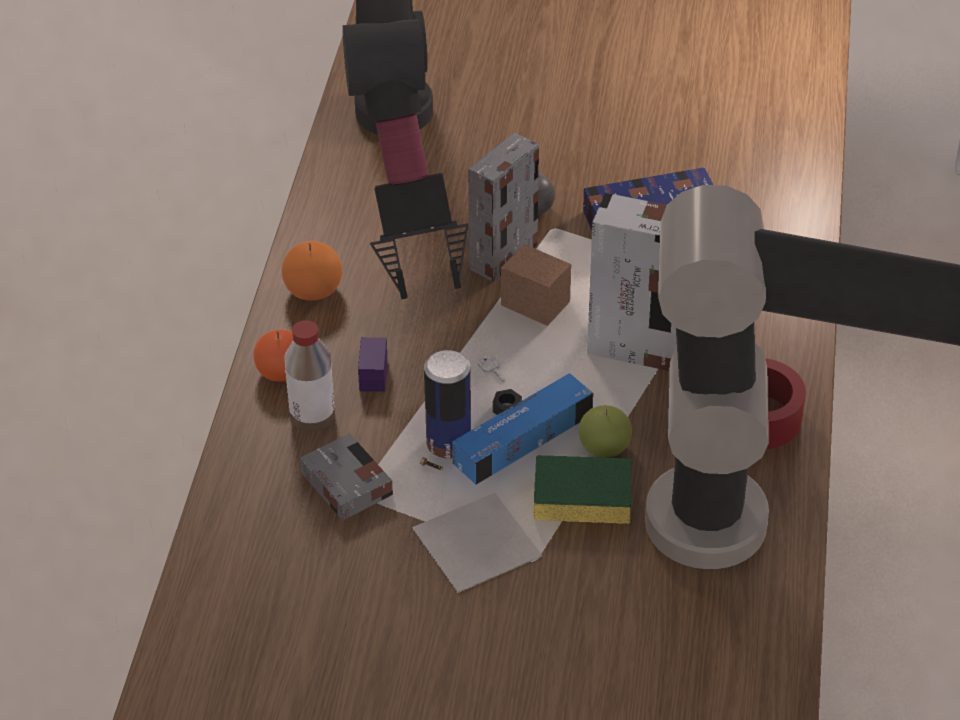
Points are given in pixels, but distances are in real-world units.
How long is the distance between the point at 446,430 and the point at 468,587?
0.658 feet

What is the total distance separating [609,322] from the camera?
2.559 m

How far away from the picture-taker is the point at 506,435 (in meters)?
2.455

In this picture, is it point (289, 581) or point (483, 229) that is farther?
point (483, 229)

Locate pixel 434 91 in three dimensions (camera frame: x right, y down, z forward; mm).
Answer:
(-64, -380, 2991)

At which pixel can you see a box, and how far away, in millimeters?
(521,428), 2463 millimeters

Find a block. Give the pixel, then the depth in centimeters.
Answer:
[372,364], 254.3 centimeters

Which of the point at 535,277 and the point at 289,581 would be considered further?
the point at 535,277

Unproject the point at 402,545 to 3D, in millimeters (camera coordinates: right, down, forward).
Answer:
(-88, 210, 2388)

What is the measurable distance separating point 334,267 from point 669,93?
621 mm

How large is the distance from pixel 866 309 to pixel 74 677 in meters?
1.722

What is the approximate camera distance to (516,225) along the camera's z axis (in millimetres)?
2686

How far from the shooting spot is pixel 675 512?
2370mm

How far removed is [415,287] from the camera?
2697mm

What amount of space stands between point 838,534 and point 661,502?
1262 mm

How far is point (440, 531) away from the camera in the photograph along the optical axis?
239.9cm

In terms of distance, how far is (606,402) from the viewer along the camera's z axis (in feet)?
8.359

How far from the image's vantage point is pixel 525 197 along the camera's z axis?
2.672m

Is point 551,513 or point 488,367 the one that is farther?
point 488,367
